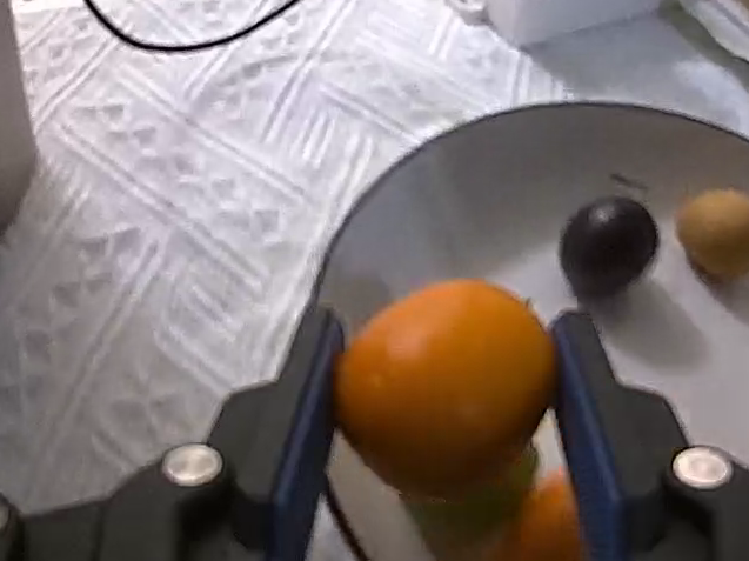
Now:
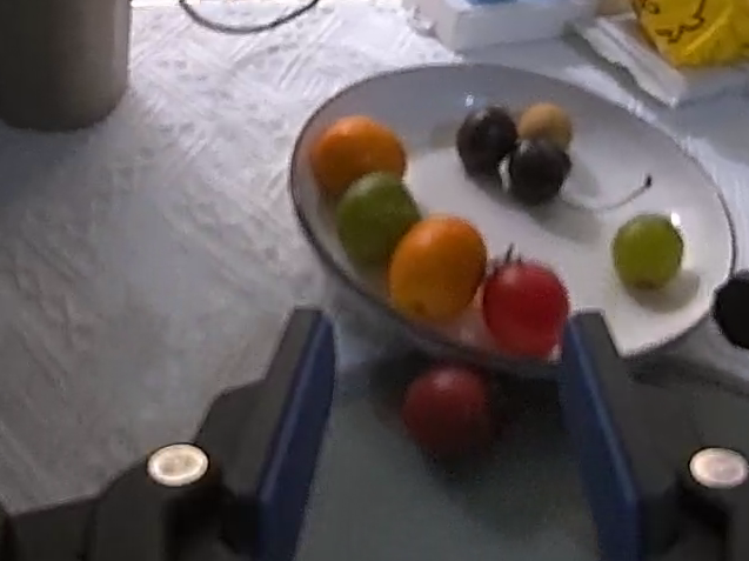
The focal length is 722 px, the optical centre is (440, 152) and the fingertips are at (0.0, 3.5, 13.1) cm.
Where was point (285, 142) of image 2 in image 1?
[282, 256]
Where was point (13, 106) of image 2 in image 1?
out of view
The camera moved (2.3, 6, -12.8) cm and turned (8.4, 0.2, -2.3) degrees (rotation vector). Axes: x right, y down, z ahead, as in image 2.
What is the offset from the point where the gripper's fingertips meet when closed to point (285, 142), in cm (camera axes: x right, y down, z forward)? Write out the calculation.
Same point in image 1: (282, 256)
Lens distortion: small
With the camera's turn undone = (282, 256) rotated by (-8.4, -0.2, 2.3) degrees = (268, 360)
Shift in y = 360 - 142 = 218 px
Pixels from centre = 360 - 152 = 208 px
Depth = (focal length * move down - pixels from centre * move ahead) / shift = (722 * 6 - 208 * (-12.8)) / 218 = (4332 - (-2662.4)) / 218 = 6994.4 / 218 = 32.1 cm
Right of the camera = (x - centre x) * depth / focal length = (285 - 440) * 32.1 / 722 = -6.9 cm
Down from the camera = (y - centre y) * depth / focal length = (142 - 152) * 32.1 / 722 = -0.4 cm
Offset = (right, down, depth) - fingertips = (-6.9, -0.4, 32.1) - (0.0, 3.5, 13.1) = (-6.9, -3.9, 19.0) cm
Between the fingers? no
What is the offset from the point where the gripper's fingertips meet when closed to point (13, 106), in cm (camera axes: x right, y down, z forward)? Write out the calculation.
Same point in image 1: out of view, so can't triangulate
Depth: about 27.9 cm
Right of the camera: about -18.9 cm
Down from the camera: about -2.0 cm
Offset = (right, down, depth) - fingertips = (-18.9, -2.0, 27.9) - (0.0, 3.5, 13.1) = (-18.9, -5.5, 14.8) cm
Between the fingers? no
